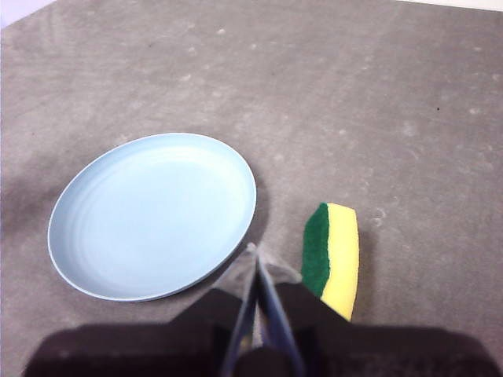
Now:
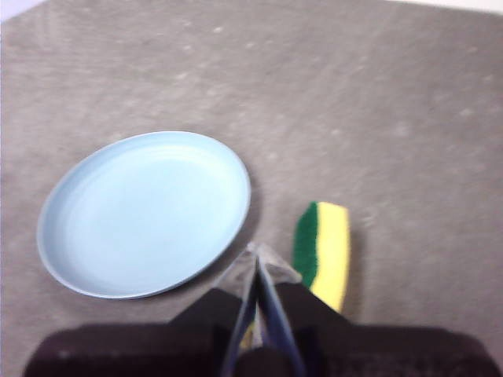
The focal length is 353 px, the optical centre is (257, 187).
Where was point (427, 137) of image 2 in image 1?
[434, 137]
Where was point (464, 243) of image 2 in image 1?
[475, 243]
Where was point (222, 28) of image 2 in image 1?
[225, 30]
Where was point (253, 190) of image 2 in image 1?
[260, 191]
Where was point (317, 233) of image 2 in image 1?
[328, 234]
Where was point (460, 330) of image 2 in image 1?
[472, 330]
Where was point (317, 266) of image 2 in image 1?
[329, 268]
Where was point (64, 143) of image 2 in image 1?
[70, 146]
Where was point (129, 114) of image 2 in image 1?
[135, 116]
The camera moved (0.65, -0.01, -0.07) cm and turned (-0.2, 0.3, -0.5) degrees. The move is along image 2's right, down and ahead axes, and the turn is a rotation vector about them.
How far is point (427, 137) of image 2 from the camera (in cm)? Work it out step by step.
In image 1: (434, 137)
Lens distortion: small
Without the rotation = (434, 137) rotated by (0.2, -0.3, 0.5) degrees = (432, 137)
Parallax in x = 432 - 427 = 5 px, too small to triangulate
Estimated depth: about 40.5 cm
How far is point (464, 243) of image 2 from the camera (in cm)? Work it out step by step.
In image 1: (475, 243)
Lens distortion: small
Without the rotation = (475, 243) rotated by (0.2, -0.3, 0.5) degrees = (472, 243)
Parallax in x = 472 - 464 = 8 px, too small to triangulate
Estimated depth: about 31.7 cm
